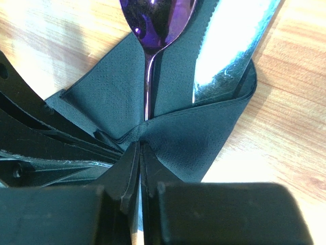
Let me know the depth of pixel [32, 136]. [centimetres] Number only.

11.0

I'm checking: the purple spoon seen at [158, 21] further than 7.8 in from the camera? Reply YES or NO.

NO

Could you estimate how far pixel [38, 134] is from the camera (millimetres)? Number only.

114

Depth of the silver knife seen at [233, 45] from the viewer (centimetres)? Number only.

9.4

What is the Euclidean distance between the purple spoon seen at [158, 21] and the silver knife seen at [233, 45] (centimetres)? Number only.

3.4

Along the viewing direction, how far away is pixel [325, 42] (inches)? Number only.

3.2

